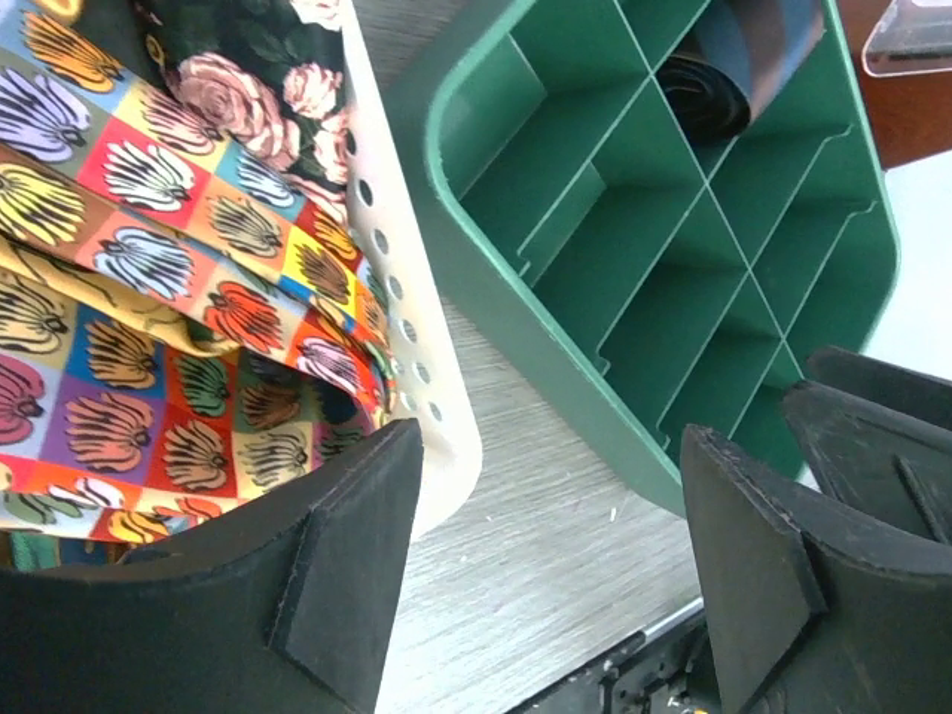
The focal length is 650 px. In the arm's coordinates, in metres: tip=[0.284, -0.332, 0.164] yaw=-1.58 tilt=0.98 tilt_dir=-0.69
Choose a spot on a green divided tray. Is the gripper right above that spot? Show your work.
Green divided tray: at (557, 174)
Going straight down, the gripper lands at: (390, 389)
Gap right in the picture ~ 0.083 m
Gap up in the picture ~ 0.072 m
Picture right, in the arm's axes = (cos(yaw), sin(yaw)) = (cos(-1.58), sin(-1.58)) = (-0.009, -1.000)
Picture up, in the arm's axes = (-sin(yaw), cos(yaw)) = (1.000, -0.009)
Move = gap right * picture right + gap up * picture up = 0.083 * (-0.009, -1.000) + 0.072 * (1.000, -0.009) = (0.071, -0.084) m
Target = tip + move = (0.284, -0.332) + (0.071, -0.084) = (0.355, -0.416) m
Distance to move = sqrt(0.071**2 + (-0.084)**2) = 0.110 m
Lined up (within 0.02 m)? 0.110 >= 0.02, so no
